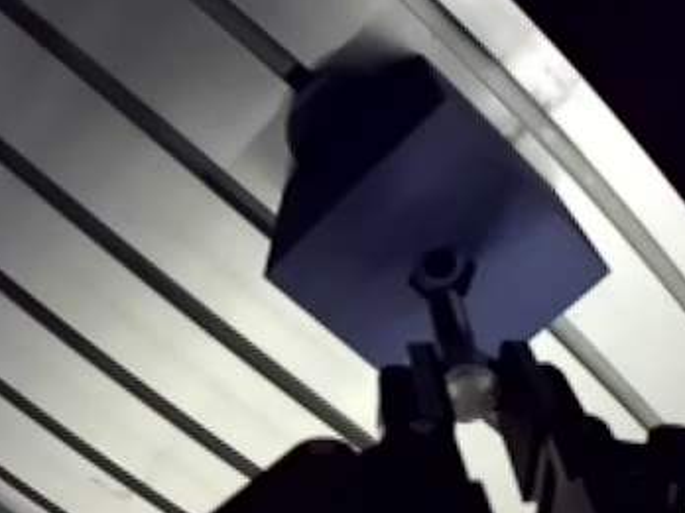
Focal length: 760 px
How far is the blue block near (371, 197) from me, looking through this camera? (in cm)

20.9 cm.

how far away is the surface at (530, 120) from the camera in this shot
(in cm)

27.5 cm.

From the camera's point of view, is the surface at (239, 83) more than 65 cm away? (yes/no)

No.

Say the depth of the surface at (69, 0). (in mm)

253 mm.

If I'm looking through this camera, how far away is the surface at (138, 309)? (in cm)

30.7 cm.

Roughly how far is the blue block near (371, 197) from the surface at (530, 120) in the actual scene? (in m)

0.097 m.

